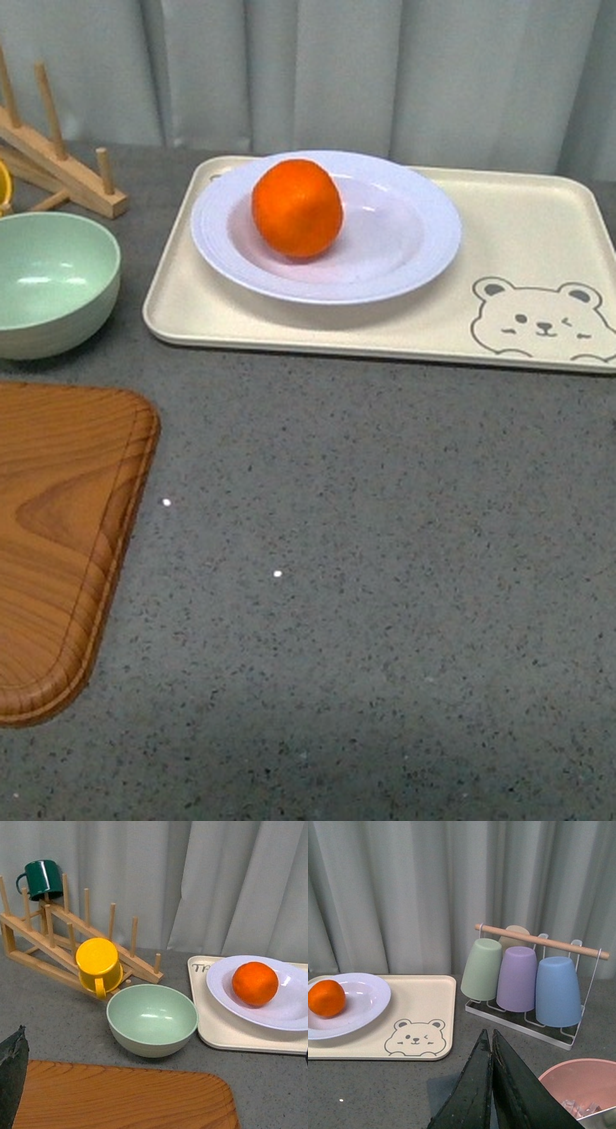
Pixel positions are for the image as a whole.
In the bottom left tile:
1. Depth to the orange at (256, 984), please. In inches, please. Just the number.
22.7
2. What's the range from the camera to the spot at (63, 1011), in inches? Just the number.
22.2
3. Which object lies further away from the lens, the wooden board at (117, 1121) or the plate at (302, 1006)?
plate
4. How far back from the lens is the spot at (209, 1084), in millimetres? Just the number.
450
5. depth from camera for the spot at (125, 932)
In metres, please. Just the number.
0.764
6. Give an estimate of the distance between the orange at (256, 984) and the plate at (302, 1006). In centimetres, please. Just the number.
12.5
